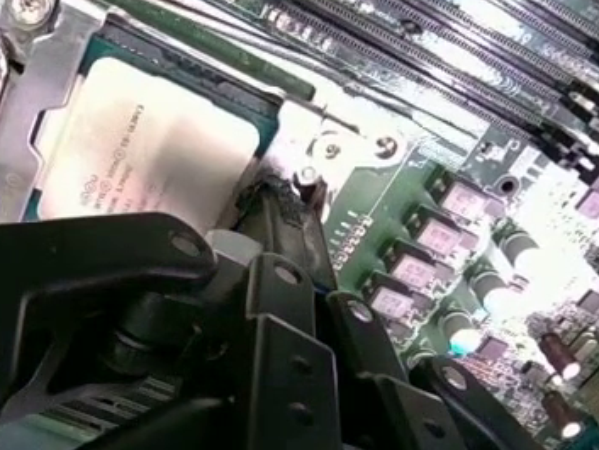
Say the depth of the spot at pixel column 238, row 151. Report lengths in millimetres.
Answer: It's roughly 147 millimetres from the lens.
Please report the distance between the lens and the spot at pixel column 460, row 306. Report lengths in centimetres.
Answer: I'd say 18.2 centimetres.
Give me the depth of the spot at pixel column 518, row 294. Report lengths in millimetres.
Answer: It's roughly 182 millimetres from the lens.
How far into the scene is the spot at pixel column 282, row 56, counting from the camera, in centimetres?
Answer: Approximately 14.6 centimetres.
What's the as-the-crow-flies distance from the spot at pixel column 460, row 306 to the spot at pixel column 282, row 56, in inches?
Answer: Roughly 3.2 inches in a straight line.
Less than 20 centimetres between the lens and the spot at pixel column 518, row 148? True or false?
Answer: True.
